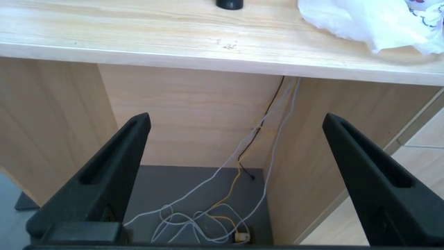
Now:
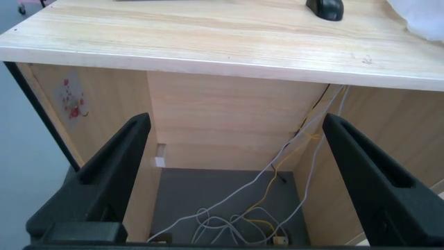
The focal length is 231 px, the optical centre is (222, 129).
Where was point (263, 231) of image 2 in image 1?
[225, 227]
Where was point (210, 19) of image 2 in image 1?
[84, 8]
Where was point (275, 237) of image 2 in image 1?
[236, 233]
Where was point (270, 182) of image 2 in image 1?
[235, 178]
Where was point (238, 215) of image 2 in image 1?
[202, 212]
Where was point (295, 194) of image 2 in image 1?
[262, 190]
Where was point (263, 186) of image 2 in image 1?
[230, 183]
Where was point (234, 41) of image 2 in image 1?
[88, 27]
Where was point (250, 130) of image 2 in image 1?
[210, 126]
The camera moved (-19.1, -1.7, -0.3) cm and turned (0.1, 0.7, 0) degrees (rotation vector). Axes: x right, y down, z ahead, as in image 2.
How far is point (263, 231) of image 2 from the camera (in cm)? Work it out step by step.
Same point in image 1: (225, 227)
Lens distortion: small
Without the rotation = (225, 227) rotated by (-0.1, -0.7, 0) degrees = (222, 227)
Disparity in x = 222 - 263 = -41 px
Pixels from centre = 222 - 222 = 0 px
Depth = (focal length · move right - pixels from centre · move ahead) / disparity = (231 · (-19.1) - 0 · (-0.3)) / (-41) = (-4412.1 - 0) / (-41) = -4412.1 / (-41) = 107.6 cm
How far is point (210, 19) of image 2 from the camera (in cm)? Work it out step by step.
Same point in image 1: (84, 8)
Lens distortion: small
Without the rotation = (84, 8) rotated by (-0.1, -0.7, 0) degrees = (80, 8)
Disparity in x = 80 - 210 = -130 px
Pixels from centre = 80 - 222 = -142 px
Depth = (focal length · move right - pixels from centre · move ahead) / disparity = (231 · (-19.1) - (-142) · (-0.3)) / (-130) = (-4412.1 - 42.6) / (-130) = -4454.7 / (-130) = 34.3 cm
